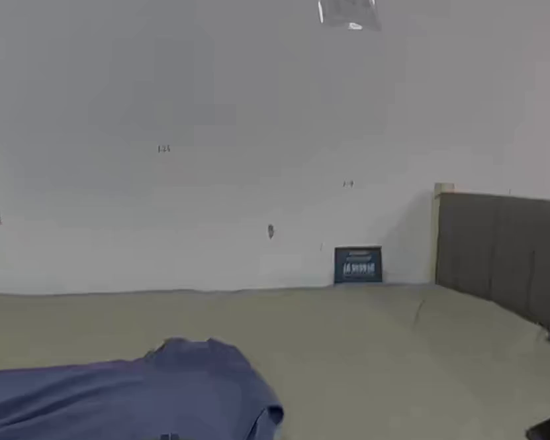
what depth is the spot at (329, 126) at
That's 126.8 centimetres.
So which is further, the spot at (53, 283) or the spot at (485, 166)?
The spot at (485, 166), by depth.
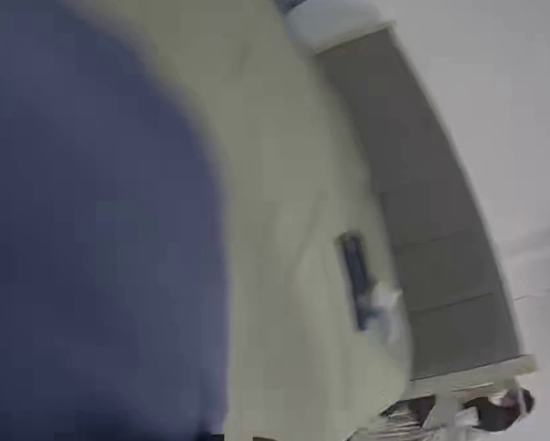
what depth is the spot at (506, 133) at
That's 205.0 centimetres.
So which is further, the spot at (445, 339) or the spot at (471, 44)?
The spot at (471, 44), by depth.
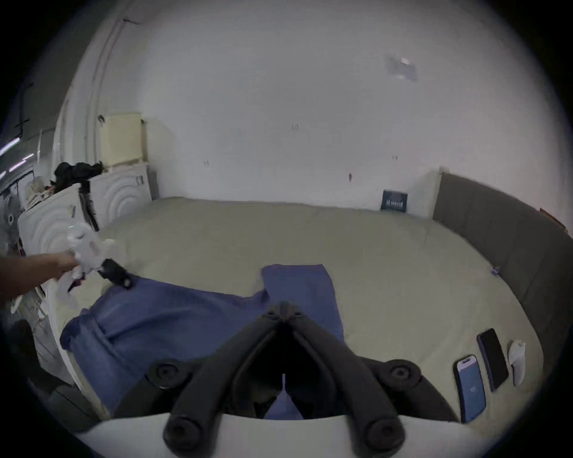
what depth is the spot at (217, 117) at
That's 91.7 centimetres.
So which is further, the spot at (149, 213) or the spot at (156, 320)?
The spot at (149, 213), by depth.
